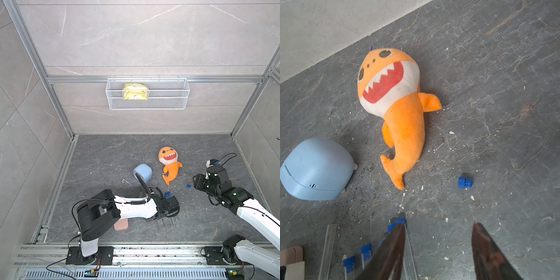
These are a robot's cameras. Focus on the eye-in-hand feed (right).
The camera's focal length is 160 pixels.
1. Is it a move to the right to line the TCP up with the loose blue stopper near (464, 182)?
yep
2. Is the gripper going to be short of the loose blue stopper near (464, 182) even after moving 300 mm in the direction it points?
nope
